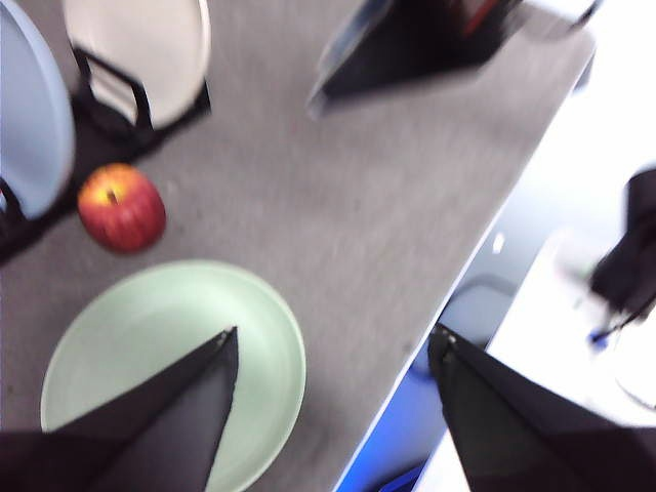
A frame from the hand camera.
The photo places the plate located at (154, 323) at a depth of 0.415 m.
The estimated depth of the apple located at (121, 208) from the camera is 0.406 m.
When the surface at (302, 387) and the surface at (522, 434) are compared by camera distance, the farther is the surface at (302, 387).
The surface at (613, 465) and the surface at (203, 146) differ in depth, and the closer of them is the surface at (613, 465).
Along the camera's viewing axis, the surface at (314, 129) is 0.561 m out.
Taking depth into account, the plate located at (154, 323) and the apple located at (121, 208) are 0.105 m apart.
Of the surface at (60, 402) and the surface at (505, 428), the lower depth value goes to the surface at (505, 428).
